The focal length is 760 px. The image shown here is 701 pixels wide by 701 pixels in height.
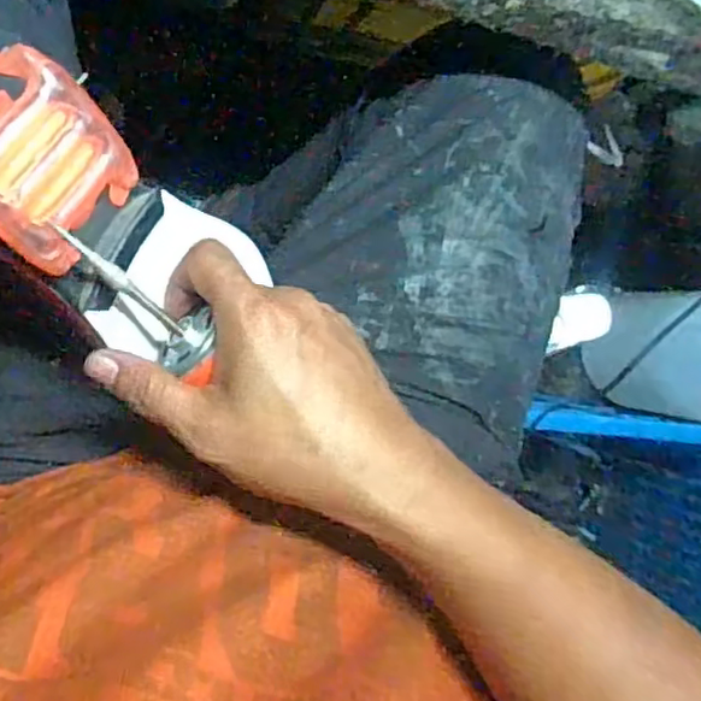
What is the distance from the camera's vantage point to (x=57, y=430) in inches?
16.11

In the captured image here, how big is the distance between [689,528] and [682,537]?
1.5 centimetres

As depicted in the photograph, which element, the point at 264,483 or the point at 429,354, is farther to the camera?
the point at 429,354

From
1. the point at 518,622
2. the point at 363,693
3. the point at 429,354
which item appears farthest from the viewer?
the point at 429,354

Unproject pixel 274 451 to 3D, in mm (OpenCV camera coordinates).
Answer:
(-32, 39, 314)

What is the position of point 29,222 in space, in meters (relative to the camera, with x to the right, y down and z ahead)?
(-0.135, -0.054, 0.298)

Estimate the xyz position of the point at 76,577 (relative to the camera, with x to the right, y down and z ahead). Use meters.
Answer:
(-0.111, 0.090, 0.308)

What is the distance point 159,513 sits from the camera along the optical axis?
35.3cm

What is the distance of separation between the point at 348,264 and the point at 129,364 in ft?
0.636

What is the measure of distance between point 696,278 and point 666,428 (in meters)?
0.183

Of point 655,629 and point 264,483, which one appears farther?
point 655,629

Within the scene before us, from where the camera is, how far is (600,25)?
43.8 cm

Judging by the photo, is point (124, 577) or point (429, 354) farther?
point (429, 354)

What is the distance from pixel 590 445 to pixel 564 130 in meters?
0.599

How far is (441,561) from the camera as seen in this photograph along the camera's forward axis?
0.326 metres

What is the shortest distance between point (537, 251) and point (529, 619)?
0.777ft

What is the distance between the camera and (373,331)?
46.9cm

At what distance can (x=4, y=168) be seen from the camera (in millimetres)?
282

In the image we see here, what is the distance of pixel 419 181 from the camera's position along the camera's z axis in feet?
1.632

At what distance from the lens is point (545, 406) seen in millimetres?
1090

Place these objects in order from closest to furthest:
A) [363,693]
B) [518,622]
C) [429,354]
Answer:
[363,693] → [518,622] → [429,354]

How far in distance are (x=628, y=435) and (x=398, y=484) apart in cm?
73.6

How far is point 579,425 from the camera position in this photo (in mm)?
1046
